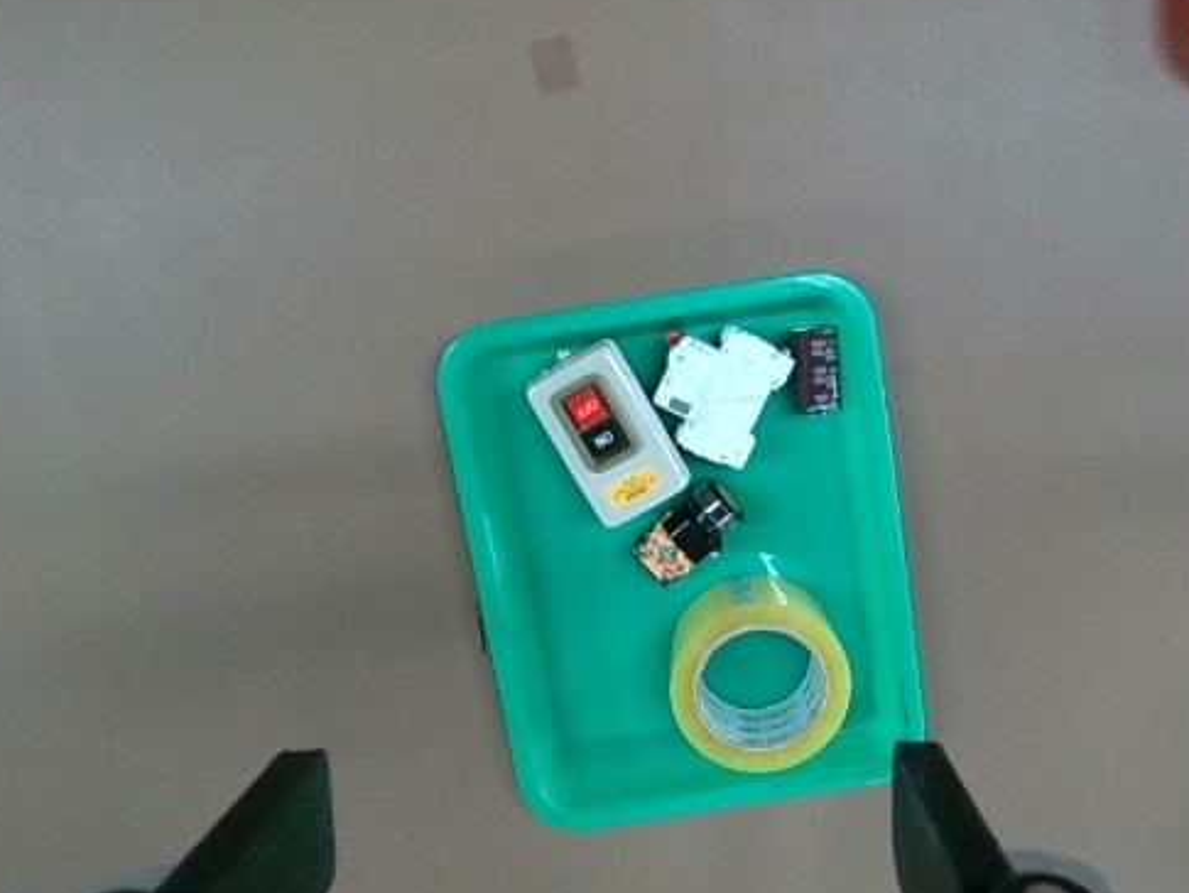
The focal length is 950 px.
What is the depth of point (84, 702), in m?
0.621
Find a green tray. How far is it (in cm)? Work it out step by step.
Pixel: (579, 621)
Opposite edges: (647, 297), (728, 806)
Size in pixels = √((728 − 647)² + (806 − 297)²) = 515 px
Real size ≈ 33.1 cm
Depth = focal length × real size / size in pixels = 950 × 33.1 / 515 = 61.1 cm
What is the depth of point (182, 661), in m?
0.617
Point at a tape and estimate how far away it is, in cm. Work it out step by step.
Pixel: (775, 737)
Opposite edges: (712, 590), (798, 763)
Size in pixels = √((798 − 712)² + (763 − 590)²) = 193 px
Real size ≈ 11.8 cm
Depth = focal length × real size / size in pixels = 950 × 11.8 / 193 = 58.1 cm
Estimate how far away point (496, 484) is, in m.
0.586
